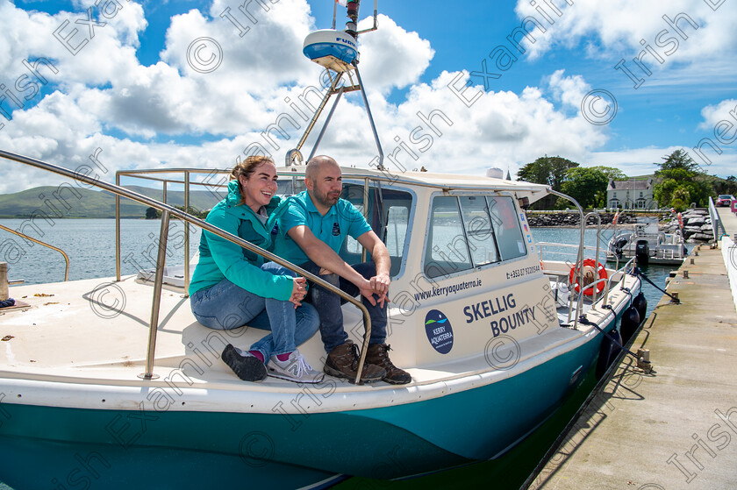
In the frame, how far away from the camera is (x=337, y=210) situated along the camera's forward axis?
3.15m

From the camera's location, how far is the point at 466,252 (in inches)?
153

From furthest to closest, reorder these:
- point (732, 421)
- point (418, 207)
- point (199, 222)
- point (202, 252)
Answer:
point (732, 421)
point (418, 207)
point (202, 252)
point (199, 222)

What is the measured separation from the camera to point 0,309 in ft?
10.6

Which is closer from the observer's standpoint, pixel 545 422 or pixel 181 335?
pixel 181 335

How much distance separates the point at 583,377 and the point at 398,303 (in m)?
3.44

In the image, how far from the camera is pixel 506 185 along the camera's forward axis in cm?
432

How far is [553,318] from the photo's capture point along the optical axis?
191 inches

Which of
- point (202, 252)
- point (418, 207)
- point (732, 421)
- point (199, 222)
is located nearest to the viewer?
point (199, 222)

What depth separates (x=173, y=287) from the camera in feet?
14.5

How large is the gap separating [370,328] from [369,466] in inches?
39.0

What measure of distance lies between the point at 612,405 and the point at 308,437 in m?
3.76

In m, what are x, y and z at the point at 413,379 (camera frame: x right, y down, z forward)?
(0.29, 0.87, 3.02)

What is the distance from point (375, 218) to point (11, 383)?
245 cm

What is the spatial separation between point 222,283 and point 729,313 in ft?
32.9

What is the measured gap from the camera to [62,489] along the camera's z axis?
2.37 metres

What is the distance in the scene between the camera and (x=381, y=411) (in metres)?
2.77

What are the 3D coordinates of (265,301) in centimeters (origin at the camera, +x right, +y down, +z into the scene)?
(-61, 33, 275)

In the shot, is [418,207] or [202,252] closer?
[202,252]

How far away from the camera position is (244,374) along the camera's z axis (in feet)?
8.34

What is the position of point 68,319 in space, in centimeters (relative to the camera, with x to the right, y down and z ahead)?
(-205, 51, 319)

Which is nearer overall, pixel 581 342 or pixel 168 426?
pixel 168 426

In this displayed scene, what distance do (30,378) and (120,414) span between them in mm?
449
